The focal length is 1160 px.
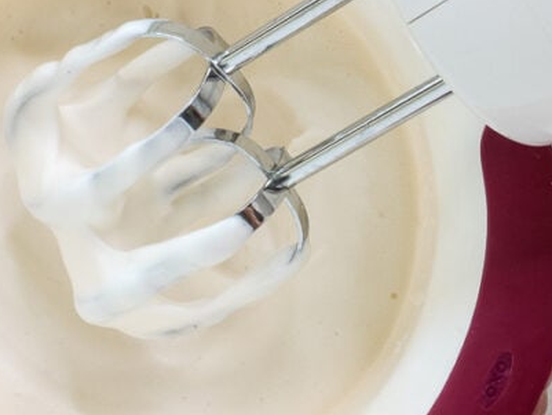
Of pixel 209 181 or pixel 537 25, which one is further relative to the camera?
pixel 209 181

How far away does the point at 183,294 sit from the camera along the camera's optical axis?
66cm

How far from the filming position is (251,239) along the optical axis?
2.22 ft

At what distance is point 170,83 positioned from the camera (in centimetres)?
68

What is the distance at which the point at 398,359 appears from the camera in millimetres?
659

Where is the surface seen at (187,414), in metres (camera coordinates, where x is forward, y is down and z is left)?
(0.68, 0.12, 0.05)

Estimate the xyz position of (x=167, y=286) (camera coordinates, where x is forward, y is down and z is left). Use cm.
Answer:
(60, 4, 6)

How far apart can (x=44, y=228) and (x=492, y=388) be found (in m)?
0.27

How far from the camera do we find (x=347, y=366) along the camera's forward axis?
0.68 meters

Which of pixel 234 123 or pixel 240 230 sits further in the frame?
pixel 234 123

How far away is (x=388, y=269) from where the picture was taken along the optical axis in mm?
680

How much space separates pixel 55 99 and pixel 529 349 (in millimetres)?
279

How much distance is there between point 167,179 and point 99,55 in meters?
0.08

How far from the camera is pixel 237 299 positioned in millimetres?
631

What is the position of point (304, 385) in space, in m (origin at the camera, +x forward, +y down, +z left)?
(0.68, 0.10, -0.02)

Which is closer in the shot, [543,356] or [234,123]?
[543,356]

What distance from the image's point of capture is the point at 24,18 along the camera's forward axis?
2.21ft

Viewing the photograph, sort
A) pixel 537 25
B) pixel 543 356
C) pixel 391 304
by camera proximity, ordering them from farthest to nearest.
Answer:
pixel 391 304 → pixel 543 356 → pixel 537 25

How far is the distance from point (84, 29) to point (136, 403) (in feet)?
0.73

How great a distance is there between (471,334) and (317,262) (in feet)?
0.40

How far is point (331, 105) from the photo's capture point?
68 centimetres

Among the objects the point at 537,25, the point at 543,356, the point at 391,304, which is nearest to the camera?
the point at 537,25

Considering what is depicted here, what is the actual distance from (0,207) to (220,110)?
0.46 ft
